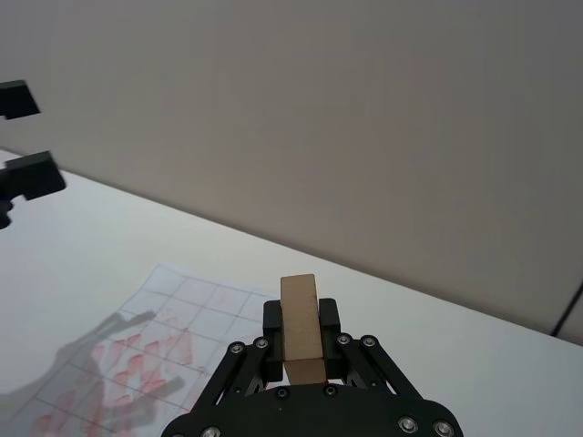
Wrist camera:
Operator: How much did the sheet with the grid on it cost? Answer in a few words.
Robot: Can't tell from the photo.
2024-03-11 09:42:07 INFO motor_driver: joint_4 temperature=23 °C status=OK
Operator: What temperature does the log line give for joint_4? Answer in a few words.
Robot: 23 °C
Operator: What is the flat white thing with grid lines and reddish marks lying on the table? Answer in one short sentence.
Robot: It is a sheet of paper with a printed or drawn grid and reddish marks on it.
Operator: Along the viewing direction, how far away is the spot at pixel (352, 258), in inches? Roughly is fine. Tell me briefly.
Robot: Somewhere near 16 inches.
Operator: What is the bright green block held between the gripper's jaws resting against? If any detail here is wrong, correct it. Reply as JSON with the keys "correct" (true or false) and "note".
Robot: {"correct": false, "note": "The block held in the gripper is tan, not bright green."}
